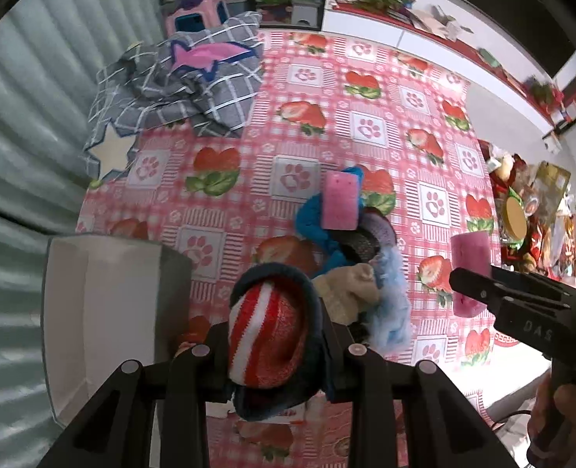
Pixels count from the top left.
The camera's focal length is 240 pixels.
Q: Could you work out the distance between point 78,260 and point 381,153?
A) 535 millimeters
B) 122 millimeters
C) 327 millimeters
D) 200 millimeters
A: A
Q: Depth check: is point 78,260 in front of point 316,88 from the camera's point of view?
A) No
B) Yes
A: B
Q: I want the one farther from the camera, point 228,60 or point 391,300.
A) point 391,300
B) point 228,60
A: B
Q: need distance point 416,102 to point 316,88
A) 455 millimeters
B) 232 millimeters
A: B
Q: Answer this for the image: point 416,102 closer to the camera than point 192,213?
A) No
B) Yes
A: A
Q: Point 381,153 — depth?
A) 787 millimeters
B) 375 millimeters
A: B
